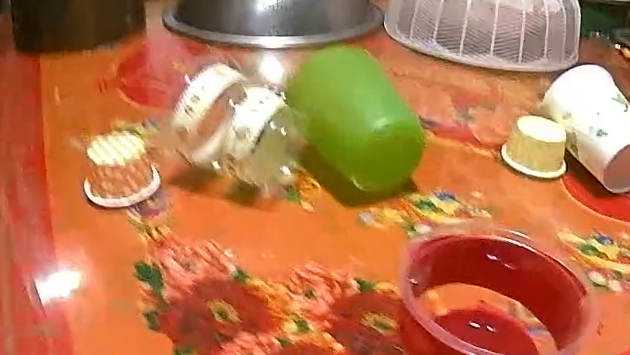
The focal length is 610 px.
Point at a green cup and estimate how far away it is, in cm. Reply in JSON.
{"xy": [357, 120], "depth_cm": 35.3}
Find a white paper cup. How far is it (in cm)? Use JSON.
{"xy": [611, 142], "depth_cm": 39.2}
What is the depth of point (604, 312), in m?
0.327
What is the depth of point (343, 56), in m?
0.379
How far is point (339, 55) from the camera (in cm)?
38.0
